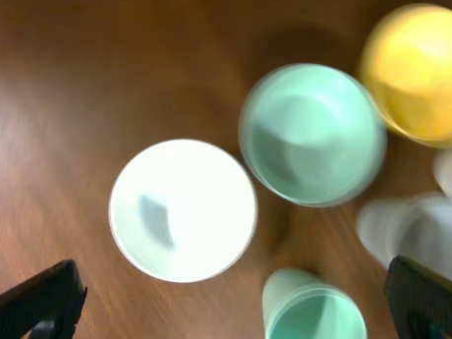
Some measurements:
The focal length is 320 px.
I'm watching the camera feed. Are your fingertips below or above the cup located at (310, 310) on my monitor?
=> Above
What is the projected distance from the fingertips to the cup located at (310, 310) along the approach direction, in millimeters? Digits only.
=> 108
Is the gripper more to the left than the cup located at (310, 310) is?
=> Yes
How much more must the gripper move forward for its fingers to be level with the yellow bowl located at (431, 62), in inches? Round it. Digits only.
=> 11
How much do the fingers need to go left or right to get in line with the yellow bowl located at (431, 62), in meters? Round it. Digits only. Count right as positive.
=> 0.20
